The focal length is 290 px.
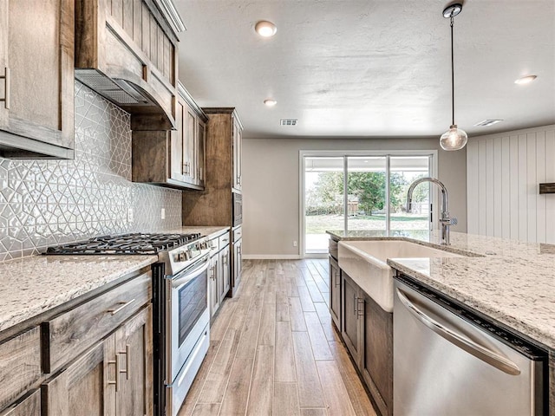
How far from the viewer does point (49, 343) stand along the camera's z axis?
79 cm

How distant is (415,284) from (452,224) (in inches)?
41.0

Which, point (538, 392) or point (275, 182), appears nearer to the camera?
point (538, 392)

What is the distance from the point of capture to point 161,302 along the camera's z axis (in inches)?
57.5

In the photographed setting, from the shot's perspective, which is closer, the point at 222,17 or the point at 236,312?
the point at 222,17

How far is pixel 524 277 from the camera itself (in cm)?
99

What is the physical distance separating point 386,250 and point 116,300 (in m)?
2.04

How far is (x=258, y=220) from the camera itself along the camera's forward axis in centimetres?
644

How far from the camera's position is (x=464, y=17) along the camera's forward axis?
2275mm

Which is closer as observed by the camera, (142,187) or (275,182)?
(142,187)

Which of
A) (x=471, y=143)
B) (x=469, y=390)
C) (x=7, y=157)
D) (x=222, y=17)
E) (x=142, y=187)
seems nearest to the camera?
(x=469, y=390)

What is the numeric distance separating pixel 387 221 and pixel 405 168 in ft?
4.11

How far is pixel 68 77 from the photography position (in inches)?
47.9

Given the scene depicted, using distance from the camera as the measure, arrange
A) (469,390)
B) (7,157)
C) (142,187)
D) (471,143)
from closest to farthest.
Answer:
(469,390), (7,157), (142,187), (471,143)

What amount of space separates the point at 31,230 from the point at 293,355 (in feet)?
6.17

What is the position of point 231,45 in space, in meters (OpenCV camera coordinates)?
(-0.42, -1.48, 2.67)

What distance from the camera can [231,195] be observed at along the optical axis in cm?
380

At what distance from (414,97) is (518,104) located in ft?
5.55

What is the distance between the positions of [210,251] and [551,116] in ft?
19.6

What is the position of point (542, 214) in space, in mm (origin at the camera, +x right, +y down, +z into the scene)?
(5069, 124, 5633)

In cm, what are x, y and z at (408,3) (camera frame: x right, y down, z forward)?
(94, -147, 212)

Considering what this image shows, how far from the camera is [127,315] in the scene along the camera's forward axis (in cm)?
119

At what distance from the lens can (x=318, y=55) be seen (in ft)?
9.38
